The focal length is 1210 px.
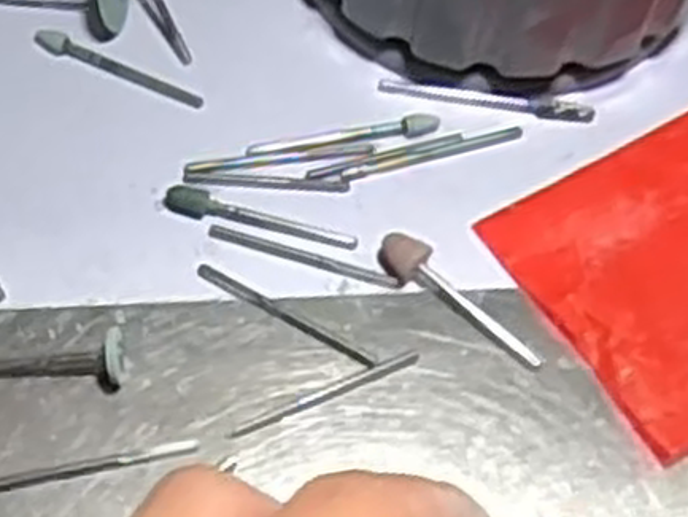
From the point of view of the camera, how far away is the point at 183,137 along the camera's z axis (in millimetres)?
280

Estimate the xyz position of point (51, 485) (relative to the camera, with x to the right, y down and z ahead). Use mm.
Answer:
(-58, 45, 235)

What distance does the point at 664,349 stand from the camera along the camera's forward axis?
25.7 centimetres

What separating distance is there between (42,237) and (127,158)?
28 millimetres

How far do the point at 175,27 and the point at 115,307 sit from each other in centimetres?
7.8

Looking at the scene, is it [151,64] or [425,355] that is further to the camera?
[151,64]

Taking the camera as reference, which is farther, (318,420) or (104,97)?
(104,97)

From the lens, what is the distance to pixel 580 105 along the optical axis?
0.295 m

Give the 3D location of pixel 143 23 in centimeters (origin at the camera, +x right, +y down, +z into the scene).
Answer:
(-5.0, -5.8, 29.8)

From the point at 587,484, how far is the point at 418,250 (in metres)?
0.059

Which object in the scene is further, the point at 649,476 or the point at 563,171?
the point at 563,171

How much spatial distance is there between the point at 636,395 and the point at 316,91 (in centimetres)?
10.3

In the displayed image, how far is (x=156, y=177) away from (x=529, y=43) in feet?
0.291

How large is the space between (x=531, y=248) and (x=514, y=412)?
4.0 centimetres

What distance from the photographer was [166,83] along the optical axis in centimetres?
28.8

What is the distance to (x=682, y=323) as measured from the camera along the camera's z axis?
10.28 inches

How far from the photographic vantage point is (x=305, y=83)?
0.294 meters

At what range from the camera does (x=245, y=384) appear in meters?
0.250

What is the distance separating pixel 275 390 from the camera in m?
0.250

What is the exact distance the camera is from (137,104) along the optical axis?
0.930 ft

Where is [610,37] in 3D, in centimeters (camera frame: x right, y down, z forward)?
(5.9, -4.9, 28.3)
